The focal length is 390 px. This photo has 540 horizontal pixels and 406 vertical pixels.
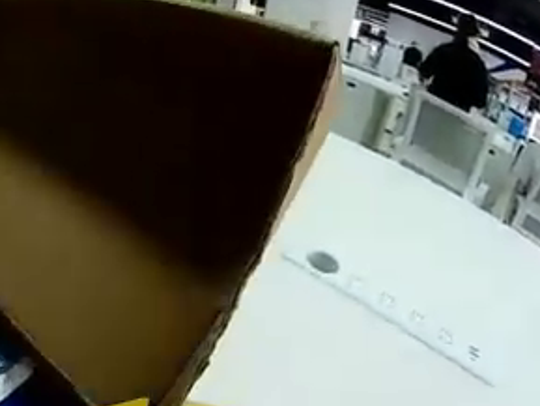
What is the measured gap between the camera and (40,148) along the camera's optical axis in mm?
179

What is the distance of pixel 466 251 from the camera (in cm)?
62.4

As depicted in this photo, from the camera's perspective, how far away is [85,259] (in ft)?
0.52

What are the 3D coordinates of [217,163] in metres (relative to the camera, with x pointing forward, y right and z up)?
(0.157, -0.021, 0.016)

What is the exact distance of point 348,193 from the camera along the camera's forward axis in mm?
670

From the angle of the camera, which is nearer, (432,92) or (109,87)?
(109,87)

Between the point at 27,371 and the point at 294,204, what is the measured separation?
1.473 ft

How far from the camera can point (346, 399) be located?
0.943ft

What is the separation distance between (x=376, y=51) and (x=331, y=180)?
5244 millimetres

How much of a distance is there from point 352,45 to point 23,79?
234.73 inches

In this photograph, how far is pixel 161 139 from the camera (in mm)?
165

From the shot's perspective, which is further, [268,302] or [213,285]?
[268,302]

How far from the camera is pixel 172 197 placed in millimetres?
159

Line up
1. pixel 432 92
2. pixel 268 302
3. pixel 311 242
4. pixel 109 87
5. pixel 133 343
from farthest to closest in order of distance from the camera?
1. pixel 432 92
2. pixel 311 242
3. pixel 268 302
4. pixel 109 87
5. pixel 133 343

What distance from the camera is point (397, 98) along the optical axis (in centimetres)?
327.9

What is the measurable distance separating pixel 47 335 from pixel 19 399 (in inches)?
1.45

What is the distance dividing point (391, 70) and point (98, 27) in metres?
5.53

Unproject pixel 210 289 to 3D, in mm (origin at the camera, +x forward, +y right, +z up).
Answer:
(146, -22, -33)

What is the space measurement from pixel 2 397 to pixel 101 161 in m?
0.12

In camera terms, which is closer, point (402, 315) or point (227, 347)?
point (227, 347)

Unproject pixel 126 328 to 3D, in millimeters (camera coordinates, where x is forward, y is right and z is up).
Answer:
(145, -56, -50)

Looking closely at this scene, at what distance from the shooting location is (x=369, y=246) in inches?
20.74

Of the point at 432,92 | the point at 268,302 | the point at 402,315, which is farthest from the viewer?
the point at 432,92
